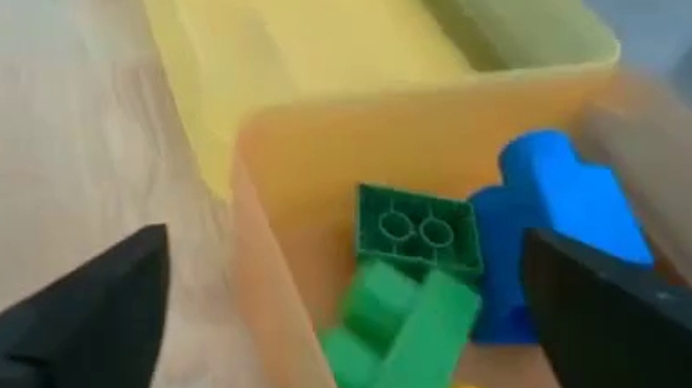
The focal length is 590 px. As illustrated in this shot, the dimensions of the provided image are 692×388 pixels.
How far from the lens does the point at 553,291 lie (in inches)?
3.88

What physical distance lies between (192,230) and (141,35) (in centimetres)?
11.7

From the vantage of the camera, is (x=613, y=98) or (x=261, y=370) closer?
(x=261, y=370)

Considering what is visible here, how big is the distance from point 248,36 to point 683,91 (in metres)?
2.090

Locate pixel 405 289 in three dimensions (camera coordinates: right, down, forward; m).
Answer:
(0.019, 0.032, 0.201)

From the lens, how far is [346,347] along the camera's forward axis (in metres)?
0.182

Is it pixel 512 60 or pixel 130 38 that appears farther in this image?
pixel 512 60

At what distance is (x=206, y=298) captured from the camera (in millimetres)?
210

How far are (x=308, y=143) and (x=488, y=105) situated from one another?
0.077m

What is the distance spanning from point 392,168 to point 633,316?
0.159 metres

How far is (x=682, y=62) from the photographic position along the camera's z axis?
6.974ft

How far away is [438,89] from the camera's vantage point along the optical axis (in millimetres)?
211

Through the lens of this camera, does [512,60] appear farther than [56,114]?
Yes

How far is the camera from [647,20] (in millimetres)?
2266

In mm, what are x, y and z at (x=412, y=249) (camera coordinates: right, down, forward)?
(25, 21, 224)

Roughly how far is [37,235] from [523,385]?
18.6 cm

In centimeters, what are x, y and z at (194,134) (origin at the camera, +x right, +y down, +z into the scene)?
(-6.0, -2.4, 22.7)

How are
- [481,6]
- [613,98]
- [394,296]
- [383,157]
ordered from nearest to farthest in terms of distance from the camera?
[394,296] < [383,157] < [613,98] < [481,6]

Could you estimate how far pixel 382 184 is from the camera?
0.242 meters

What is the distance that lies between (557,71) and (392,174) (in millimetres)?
77

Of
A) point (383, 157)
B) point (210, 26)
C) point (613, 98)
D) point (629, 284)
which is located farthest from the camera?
point (210, 26)

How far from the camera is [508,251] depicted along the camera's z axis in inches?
8.30

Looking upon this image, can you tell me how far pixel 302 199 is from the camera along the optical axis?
228mm
